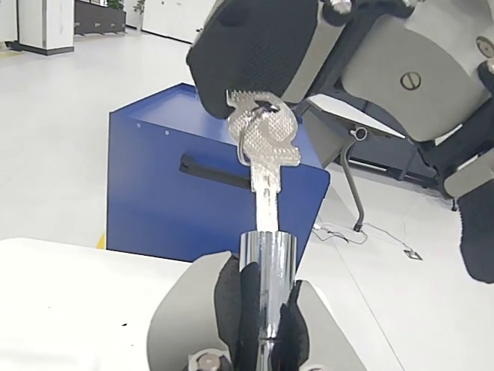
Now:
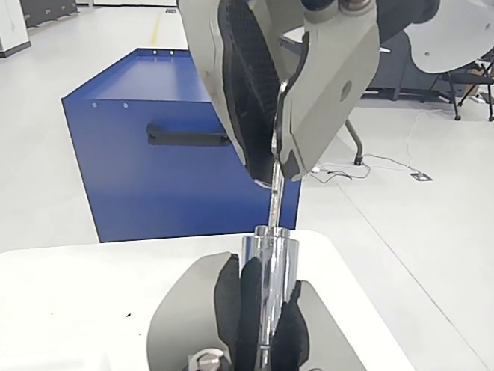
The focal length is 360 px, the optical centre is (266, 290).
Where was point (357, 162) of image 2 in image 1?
[356, 229]
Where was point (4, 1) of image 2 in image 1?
[60, 4]
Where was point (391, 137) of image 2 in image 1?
[391, 212]
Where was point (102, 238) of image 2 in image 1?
[108, 245]
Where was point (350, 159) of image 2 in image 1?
[350, 224]
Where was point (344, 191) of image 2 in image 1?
[340, 252]
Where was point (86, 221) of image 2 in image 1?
[93, 223]
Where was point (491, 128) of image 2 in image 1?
hidden
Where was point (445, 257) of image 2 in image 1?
[424, 334]
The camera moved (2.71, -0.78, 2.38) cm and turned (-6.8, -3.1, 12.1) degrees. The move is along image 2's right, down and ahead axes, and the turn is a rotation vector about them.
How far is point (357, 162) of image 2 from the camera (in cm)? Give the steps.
Match in image 1: (356, 229)
Lens distortion: small
With the camera's turn undone = (356, 229) rotated by (6.8, 3.1, -12.1) degrees = (360, 162)
Parallax in x = 360 - 357 = 3 px, too small to triangulate
Depth ~ 267.1 cm
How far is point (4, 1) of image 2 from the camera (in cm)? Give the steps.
Match in image 1: (60, 4)
Lens distortion: too large to triangulate
Depth ~ 453.2 cm
